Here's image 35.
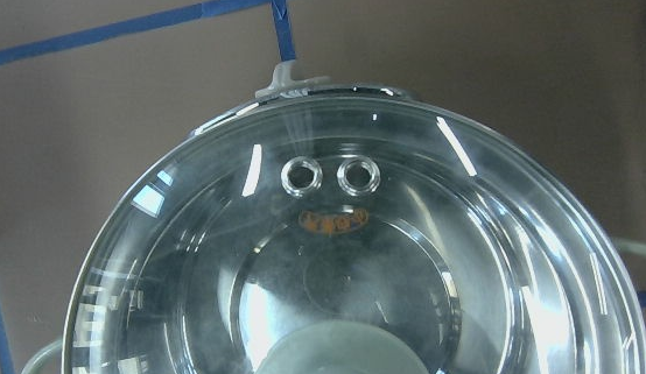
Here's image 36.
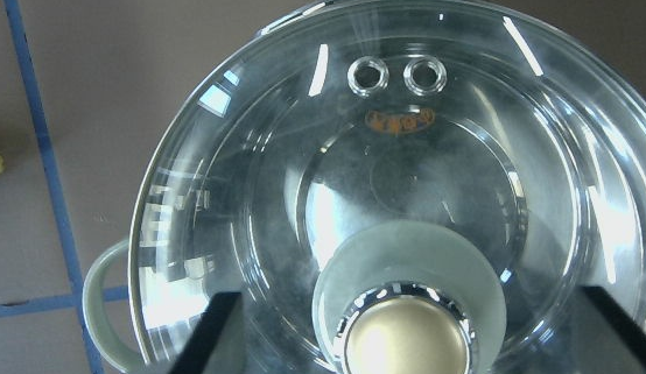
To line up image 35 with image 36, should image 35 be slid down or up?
Up.

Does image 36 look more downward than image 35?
Yes.

